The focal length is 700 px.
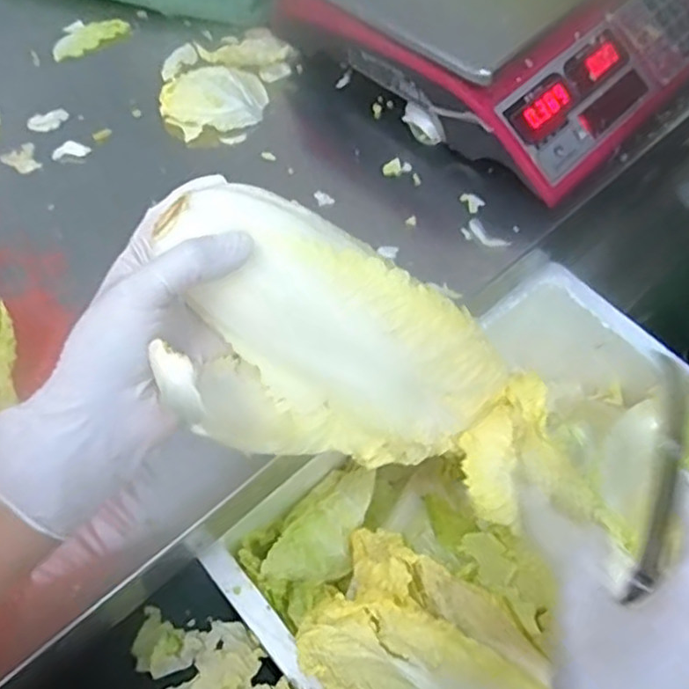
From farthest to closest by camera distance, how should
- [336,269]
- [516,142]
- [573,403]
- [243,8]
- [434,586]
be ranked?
[243,8]
[573,403]
[516,142]
[434,586]
[336,269]

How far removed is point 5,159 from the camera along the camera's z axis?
64.3 cm

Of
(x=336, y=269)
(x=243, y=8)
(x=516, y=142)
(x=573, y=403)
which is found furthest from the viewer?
(x=243, y=8)

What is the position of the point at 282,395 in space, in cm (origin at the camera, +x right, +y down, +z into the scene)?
(-3.1, 2.6, 36.0)

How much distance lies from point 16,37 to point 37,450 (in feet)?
1.948

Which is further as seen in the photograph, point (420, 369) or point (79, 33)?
point (79, 33)

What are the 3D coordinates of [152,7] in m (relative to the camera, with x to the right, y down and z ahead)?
(-0.199, -0.350, 0.747)

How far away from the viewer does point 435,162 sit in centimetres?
64.4

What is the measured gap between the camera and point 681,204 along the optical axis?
4.547 ft

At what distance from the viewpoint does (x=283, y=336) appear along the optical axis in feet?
1.165

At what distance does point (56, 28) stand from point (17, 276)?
30.8 centimetres

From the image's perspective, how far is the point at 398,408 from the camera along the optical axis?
37.5 cm

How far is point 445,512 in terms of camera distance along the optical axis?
1.737 feet

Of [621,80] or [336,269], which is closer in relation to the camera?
[336,269]

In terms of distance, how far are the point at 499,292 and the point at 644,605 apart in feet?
1.036

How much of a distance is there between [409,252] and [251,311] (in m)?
0.257

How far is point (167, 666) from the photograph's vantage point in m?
0.484

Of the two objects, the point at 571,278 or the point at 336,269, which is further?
the point at 571,278

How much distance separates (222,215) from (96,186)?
0.336m

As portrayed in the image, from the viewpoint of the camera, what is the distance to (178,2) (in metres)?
0.746

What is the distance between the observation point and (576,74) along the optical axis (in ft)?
1.935

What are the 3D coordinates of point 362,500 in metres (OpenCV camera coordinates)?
(0.014, 0.121, 0.543)

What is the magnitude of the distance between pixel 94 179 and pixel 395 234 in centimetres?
27.2
